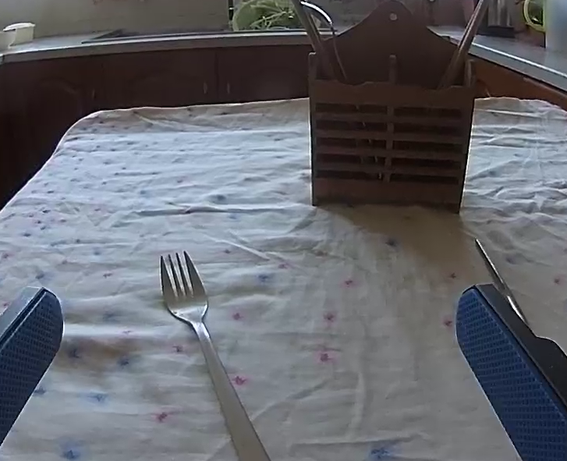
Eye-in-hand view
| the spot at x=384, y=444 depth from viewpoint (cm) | 21.2 |
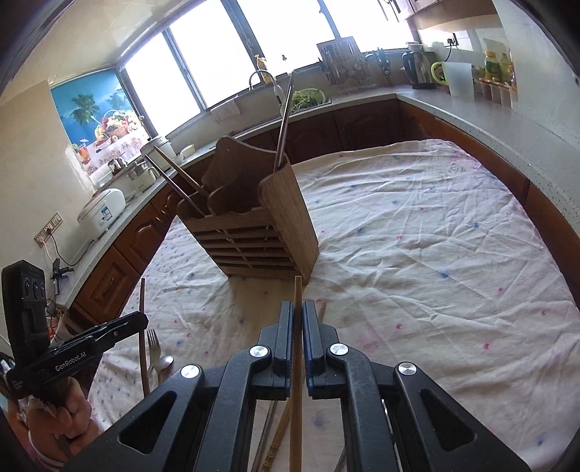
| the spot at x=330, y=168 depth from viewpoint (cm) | 45.2 |
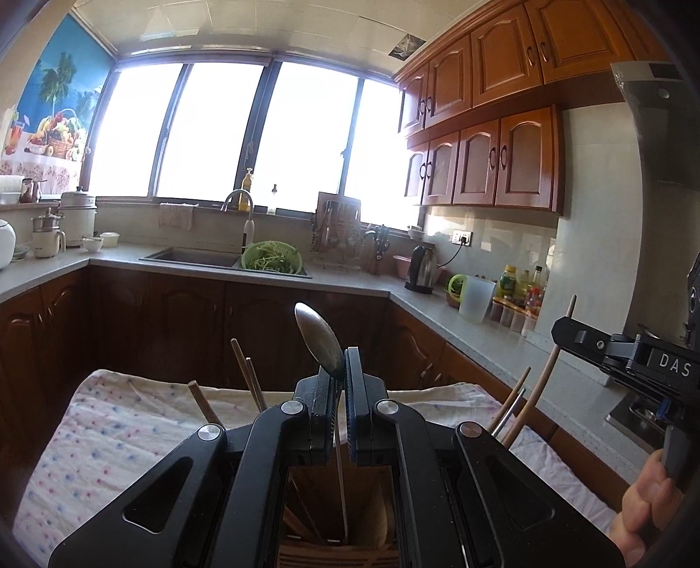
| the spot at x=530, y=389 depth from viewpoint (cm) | 44.4 |
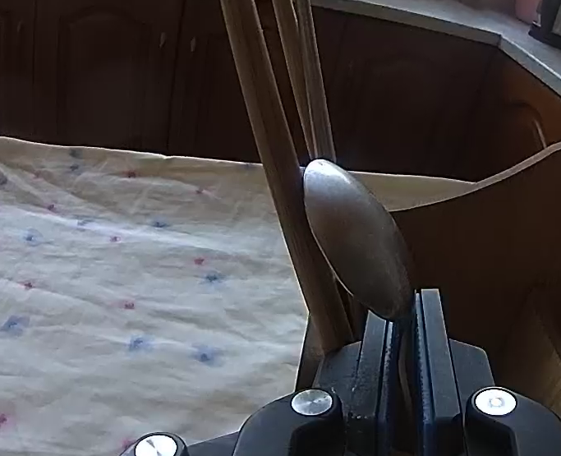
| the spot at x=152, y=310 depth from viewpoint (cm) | 29.4 |
